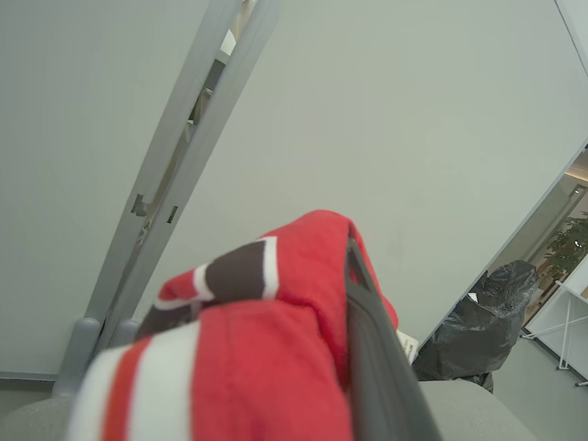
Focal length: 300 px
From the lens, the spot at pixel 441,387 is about 28.8 inches away.
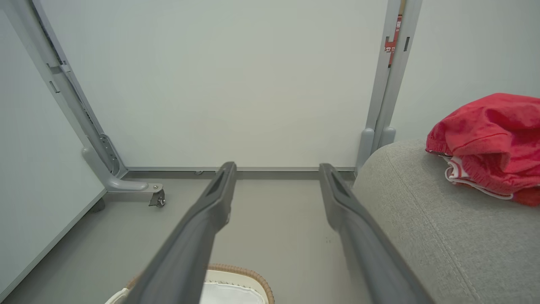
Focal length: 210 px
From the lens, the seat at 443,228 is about 9.7 inches away.
